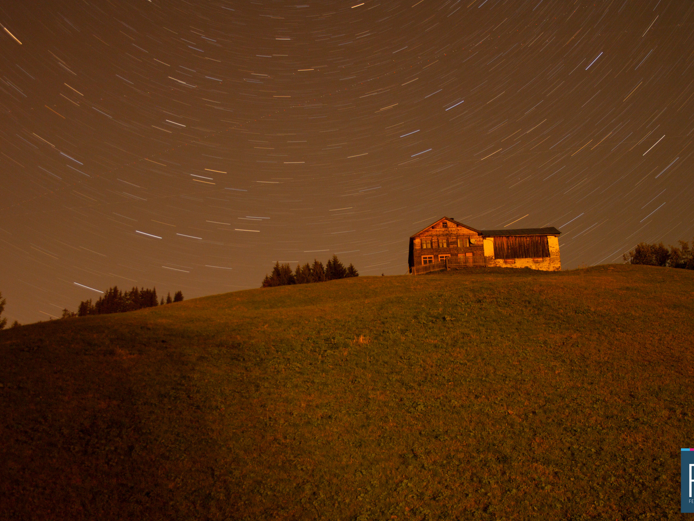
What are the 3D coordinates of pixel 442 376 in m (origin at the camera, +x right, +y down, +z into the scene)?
(4.16, 5.02, 19.06)

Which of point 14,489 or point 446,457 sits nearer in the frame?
point 14,489

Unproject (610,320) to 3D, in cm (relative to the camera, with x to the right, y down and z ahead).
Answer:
(1570, 359, 2574)

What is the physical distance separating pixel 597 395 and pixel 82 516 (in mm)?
16783

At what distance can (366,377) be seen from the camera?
63.3 ft

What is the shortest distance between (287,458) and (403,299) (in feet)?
67.2

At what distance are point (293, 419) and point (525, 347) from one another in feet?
41.5

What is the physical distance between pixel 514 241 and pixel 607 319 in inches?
1594

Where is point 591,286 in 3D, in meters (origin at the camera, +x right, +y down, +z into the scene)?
(19.50, 2.12, 34.53)

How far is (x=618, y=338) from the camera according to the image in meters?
22.7

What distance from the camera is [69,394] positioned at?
15.9 m

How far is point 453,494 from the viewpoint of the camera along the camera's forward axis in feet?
37.5

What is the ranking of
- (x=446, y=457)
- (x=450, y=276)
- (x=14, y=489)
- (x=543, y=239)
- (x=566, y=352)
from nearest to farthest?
(x=14, y=489) → (x=446, y=457) → (x=566, y=352) → (x=450, y=276) → (x=543, y=239)

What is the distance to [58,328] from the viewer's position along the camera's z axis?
86.3 ft

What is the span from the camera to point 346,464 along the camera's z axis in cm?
1286

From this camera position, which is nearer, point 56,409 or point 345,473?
point 345,473

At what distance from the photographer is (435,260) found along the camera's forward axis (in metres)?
66.3

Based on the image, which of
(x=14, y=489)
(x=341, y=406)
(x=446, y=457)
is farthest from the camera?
(x=341, y=406)

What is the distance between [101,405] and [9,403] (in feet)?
8.94

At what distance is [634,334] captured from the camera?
23325 mm

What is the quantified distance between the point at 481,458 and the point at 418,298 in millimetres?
19717

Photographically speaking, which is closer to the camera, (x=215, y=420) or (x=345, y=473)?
(x=345, y=473)

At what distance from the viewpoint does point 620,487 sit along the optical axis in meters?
11.4
